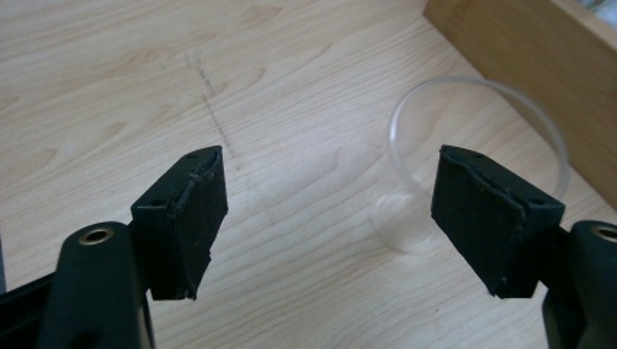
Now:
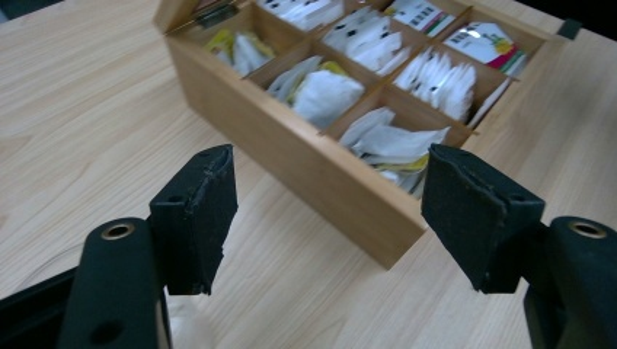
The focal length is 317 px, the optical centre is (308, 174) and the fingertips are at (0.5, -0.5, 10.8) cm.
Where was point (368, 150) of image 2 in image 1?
out of view
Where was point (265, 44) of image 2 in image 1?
out of view
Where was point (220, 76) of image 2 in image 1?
out of view
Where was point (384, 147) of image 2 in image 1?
out of view
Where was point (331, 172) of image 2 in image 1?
out of view
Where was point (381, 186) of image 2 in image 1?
out of view
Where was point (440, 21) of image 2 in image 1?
out of view
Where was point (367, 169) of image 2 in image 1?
out of view
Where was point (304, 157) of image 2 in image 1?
[598, 77]
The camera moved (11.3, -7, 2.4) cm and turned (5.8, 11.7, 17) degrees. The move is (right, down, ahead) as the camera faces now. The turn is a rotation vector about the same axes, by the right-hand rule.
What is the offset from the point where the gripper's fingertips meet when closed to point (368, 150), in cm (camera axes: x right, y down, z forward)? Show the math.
In image 1: out of view, so can't triangulate
Estimated depth ≈ 21.1 cm
Right of the camera = (x - centre x) * depth / focal length = (368 - 308) * 21.1 / 317 = 4.0 cm
Down from the camera = (y - centre y) * depth / focal length = (150 - 174) * 21.1 / 317 = -1.6 cm
From the fingertips = (right, down, depth) - fingertips = (4.0, -1.6, 21.1) - (0.5, -0.5, 10.8) = (3.5, -1.1, 10.3) cm
If I closed now, would that point be between the fingertips? no
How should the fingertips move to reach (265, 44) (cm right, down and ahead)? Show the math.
In image 1: out of view, so can't triangulate
Estimated depth ≈ 28.4 cm
Right of the camera ≈ -3.9 cm
Down from the camera ≈ -11.8 cm
From the fingertips = (right, down, depth) - fingertips = (-3.9, -11.8, 28.4) - (0.5, -0.5, 10.8) = (-4.4, -11.3, 17.6) cm
If I closed now, would that point be between the fingertips? no
